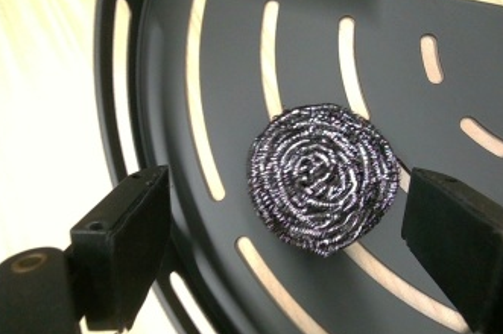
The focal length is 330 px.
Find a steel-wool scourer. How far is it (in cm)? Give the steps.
Location: (324, 178)
Edge pixels: (268, 124), (371, 227)
Apparent size = sqrt((371 - 268)^2 + (227 - 124)^2) = 146 px
Real size: about 5.5 cm
Distance = focal length * real size / apparent size = 330 * 5.5 / 146 = 12.4 cm
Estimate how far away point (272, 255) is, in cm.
15.9
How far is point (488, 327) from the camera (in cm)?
6.6
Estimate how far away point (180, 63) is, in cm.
17.7
